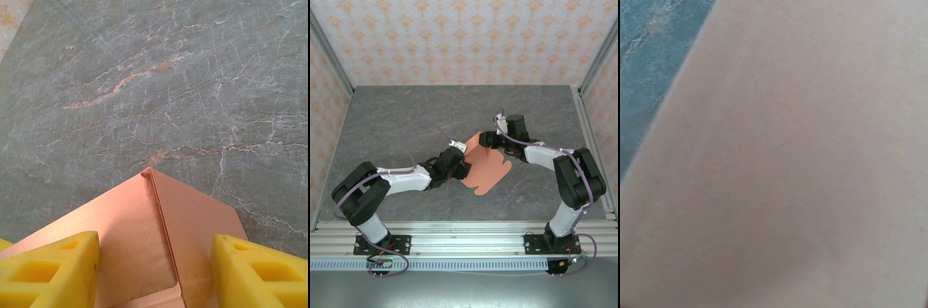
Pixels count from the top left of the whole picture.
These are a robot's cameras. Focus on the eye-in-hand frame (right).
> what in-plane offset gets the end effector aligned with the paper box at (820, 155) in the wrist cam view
0.3in to the right and 1.9in up
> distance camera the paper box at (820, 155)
around 1.9in
